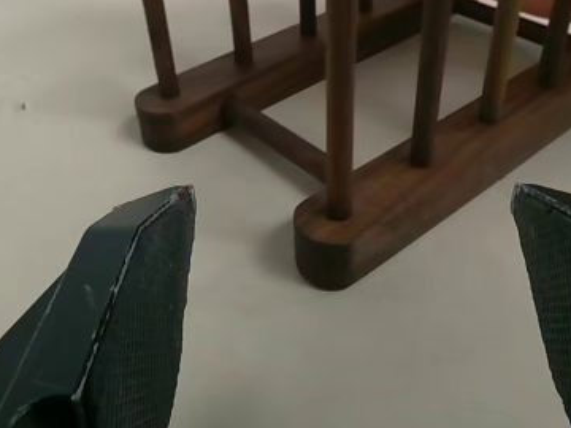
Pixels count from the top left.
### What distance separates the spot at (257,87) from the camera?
25.7 centimetres

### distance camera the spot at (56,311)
6.9 centimetres

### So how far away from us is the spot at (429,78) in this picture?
18.5 centimetres

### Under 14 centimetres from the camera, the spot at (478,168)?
no

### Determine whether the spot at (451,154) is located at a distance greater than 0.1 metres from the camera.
yes

